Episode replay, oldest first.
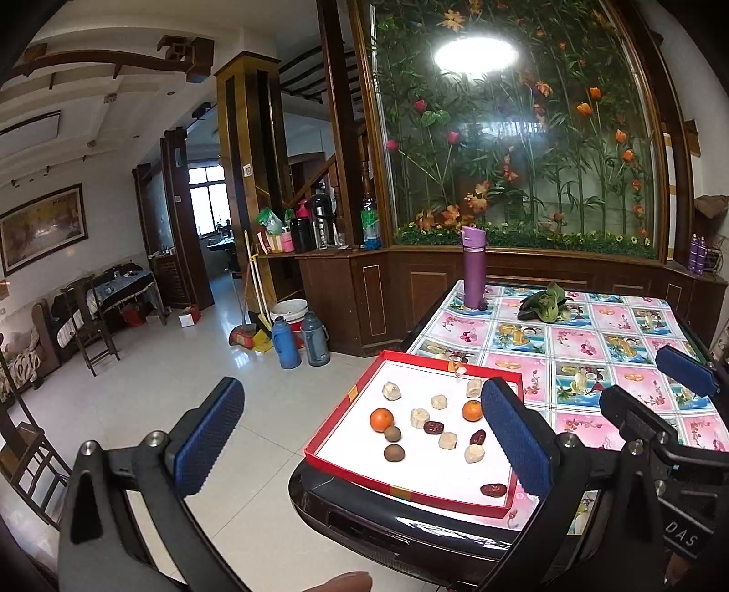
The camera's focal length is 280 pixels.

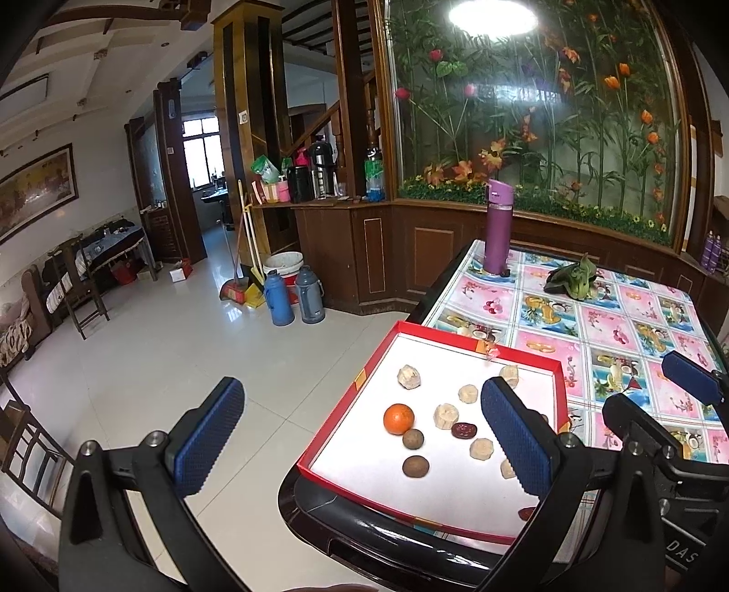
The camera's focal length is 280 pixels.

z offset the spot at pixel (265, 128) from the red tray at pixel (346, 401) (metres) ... 1.41
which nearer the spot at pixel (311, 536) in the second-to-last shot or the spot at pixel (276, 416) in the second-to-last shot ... spot at pixel (311, 536) in the second-to-last shot
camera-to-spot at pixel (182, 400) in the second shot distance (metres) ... 1.21
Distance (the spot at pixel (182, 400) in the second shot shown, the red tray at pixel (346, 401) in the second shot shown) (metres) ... 1.38
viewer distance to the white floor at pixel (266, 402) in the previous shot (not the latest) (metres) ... 1.52
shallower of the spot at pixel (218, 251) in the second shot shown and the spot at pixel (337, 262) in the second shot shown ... spot at pixel (337, 262) in the second shot shown
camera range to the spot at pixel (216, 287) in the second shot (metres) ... 2.38
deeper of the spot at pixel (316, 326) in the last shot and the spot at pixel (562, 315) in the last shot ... spot at pixel (316, 326) in the last shot
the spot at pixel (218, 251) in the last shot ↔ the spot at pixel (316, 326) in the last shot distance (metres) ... 2.38
